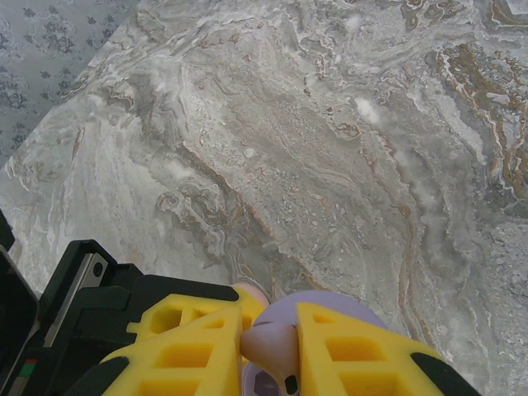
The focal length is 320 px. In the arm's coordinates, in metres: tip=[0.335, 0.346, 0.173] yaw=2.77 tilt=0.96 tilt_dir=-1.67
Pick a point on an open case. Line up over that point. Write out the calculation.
Open case: pixel (324, 298)
Where the gripper would land: (268, 320)
Gap right in the image ≈ 0.014 m
Gap up in the image ≈ 0.008 m
Image right, in the arm's axes = (cos(yaw), sin(yaw)) = (cos(2.77), sin(2.77)) = (-0.932, 0.363)
Image up, in the arm's axes = (-sin(yaw), cos(yaw)) = (-0.363, -0.932)
Move = gap right · image right + gap up · image up = 0.014 · (-0.932, 0.363) + 0.008 · (-0.363, -0.932) = (-0.016, -0.002) m
Target = tip + move = (0.335, 0.346) + (-0.016, -0.002) = (0.319, 0.344) m
Distance to move = √((-0.016)² + (-0.002)²) = 0.016 m
Lined up before the move (within 0.02 m)? 0.016 < 0.02, so yes
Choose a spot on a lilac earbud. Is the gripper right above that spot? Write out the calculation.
Lilac earbud: pixel (276, 351)
Where the gripper would land: (268, 320)
Gap right in the image ≈ 0.005 m
Gap up in the image ≈ -0.009 m
Image right, in the arm's axes = (cos(yaw), sin(yaw)) = (cos(2.77), sin(2.77)) = (-0.932, 0.363)
Image up, in the arm's axes = (-sin(yaw), cos(yaw)) = (-0.363, -0.932)
Move = gap right · image right + gap up · image up = 0.005 · (-0.932, 0.363) + (-0.009) · (-0.363, -0.932) = (-0.001, 0.010) m
Target = tip + move = (0.335, 0.346) + (-0.001, 0.010) = (0.334, 0.356) m
Distance to move = √((-0.001)² + 0.010²) = 0.010 m
Lined up (within 0.02 m)? 0.010 < 0.02, so yes
